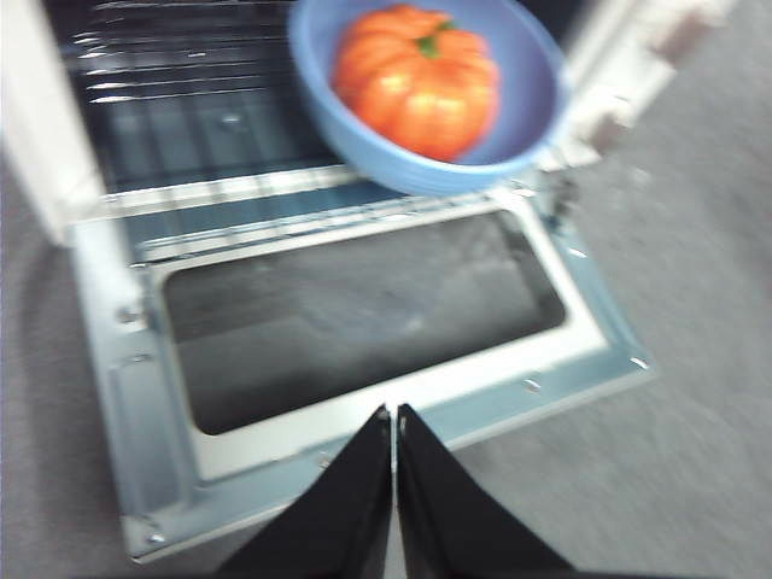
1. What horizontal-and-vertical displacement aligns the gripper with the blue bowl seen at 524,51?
right by 6.9 centimetres, up by 8.8 centimetres
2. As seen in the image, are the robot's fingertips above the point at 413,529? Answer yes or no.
yes
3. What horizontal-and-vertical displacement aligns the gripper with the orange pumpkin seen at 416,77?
right by 0.9 centimetres, up by 7.4 centimetres
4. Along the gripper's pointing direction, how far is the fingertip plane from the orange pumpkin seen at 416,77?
15.9 centimetres
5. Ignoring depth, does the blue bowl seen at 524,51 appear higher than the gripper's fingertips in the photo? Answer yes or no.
yes
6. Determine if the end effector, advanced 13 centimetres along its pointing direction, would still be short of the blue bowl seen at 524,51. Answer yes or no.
yes
